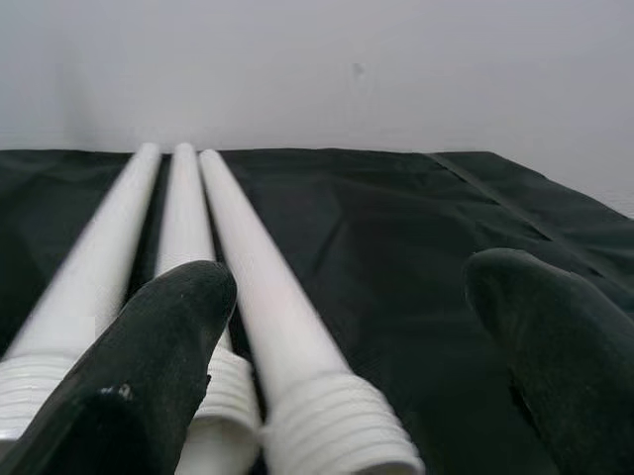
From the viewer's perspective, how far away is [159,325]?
68mm

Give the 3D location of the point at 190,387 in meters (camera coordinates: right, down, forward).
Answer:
(-0.023, 0.029, 0.073)

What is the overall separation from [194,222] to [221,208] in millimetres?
34

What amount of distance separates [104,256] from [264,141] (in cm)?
32.4

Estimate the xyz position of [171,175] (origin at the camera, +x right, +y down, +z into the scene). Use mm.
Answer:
(-142, -54, 392)

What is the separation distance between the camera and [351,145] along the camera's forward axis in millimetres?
549

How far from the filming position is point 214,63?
18.62 inches

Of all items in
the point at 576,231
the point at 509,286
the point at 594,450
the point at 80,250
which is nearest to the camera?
the point at 594,450

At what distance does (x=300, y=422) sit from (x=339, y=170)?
14.60 inches

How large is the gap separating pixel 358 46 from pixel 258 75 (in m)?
0.130

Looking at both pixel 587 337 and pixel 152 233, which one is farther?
pixel 152 233

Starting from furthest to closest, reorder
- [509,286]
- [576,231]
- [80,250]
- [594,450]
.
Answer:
[576,231] → [80,250] → [509,286] → [594,450]

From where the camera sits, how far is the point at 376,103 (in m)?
0.532

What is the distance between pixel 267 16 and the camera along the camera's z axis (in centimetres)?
46.1

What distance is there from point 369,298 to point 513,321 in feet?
0.551

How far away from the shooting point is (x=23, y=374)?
136 mm

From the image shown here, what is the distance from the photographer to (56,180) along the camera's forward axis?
402 mm

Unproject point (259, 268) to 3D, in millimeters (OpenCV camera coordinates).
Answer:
(-32, 21, 224)

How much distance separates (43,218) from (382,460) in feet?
1.105

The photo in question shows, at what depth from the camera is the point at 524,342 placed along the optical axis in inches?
2.97

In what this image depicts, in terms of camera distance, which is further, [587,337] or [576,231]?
[576,231]

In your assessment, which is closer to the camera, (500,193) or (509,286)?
(509,286)

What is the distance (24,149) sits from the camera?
46.4cm
